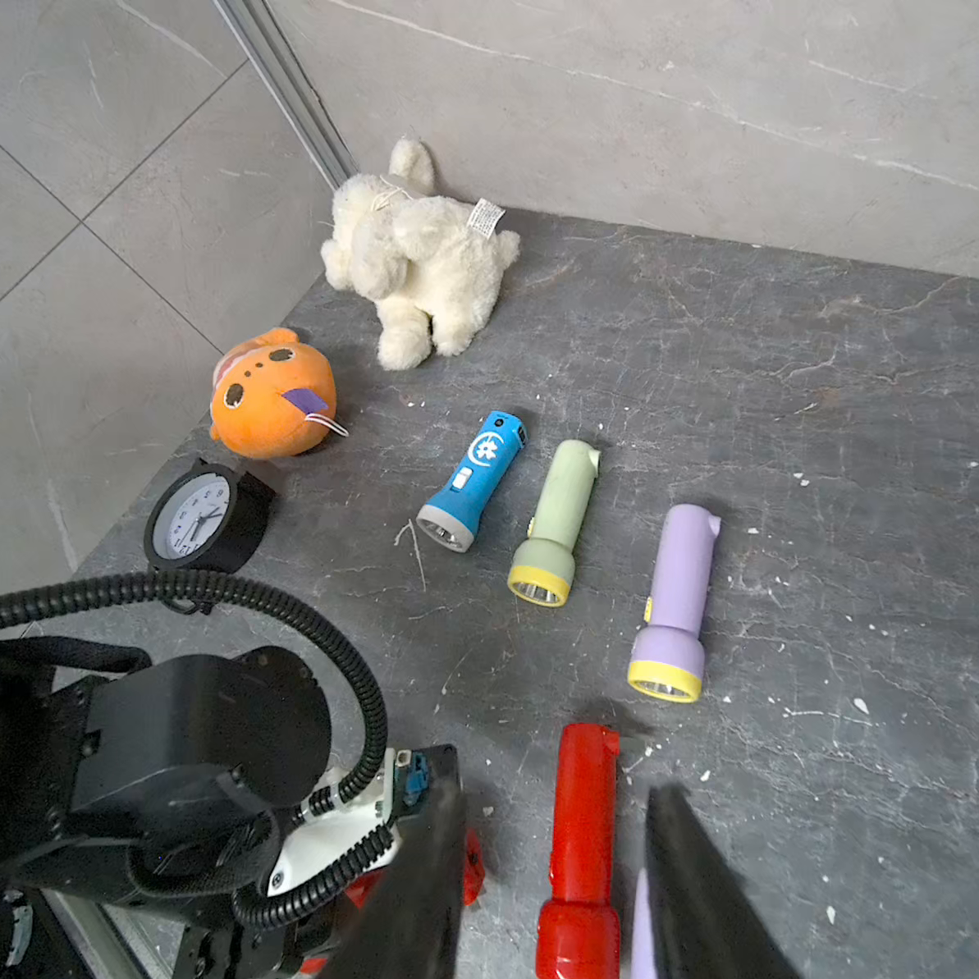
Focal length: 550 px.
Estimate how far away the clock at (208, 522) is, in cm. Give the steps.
Actual size ~ 11.3 cm
Opposite edges: (154, 506), (261, 538)
Apparent size = sqrt((261 - 154)**2 + (538 - 506)**2) = 112 px
Depth = focal length * actual size / apparent size = 550 * 11.3 / 112 = 55.5 cm
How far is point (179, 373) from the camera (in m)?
0.688
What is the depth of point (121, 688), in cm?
18.8
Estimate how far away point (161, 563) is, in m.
0.504
